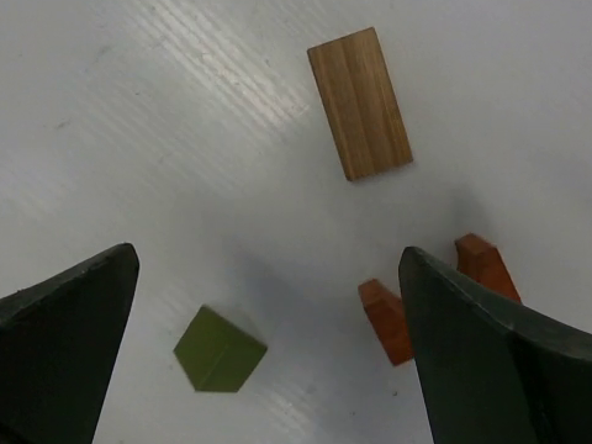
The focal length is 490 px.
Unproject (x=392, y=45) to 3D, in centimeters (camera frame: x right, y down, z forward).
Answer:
(4.3, -7.8, 21.1)

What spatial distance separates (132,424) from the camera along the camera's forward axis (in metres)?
0.248

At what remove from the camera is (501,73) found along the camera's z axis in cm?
21.2

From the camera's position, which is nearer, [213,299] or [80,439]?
[80,439]

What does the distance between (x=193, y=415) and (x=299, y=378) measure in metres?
0.057

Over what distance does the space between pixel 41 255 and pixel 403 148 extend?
0.179 metres

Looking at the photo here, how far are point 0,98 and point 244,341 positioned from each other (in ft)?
0.531

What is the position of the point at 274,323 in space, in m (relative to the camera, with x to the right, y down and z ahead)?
(-0.011, 0.049, 0.236)

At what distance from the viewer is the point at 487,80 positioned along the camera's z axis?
8.37 inches

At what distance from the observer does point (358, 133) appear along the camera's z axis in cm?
20.5

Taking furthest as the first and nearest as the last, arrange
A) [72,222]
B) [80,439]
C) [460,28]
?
[72,222]
[460,28]
[80,439]

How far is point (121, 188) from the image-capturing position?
8.91 inches

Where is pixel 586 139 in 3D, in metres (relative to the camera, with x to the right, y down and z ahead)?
(0.130, -0.037, 0.216)

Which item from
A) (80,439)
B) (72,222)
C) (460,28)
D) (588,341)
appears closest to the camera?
(588,341)

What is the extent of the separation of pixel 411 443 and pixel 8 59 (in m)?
0.267

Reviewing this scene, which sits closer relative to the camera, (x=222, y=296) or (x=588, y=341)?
(x=588, y=341)

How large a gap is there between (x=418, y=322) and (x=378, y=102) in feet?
0.346

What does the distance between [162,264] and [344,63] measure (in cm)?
12.6

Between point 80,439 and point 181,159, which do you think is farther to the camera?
point 181,159

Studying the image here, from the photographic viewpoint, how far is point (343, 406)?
0.243 metres

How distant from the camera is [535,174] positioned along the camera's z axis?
0.721 feet

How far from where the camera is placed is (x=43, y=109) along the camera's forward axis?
8.68 inches

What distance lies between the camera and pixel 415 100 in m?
0.215
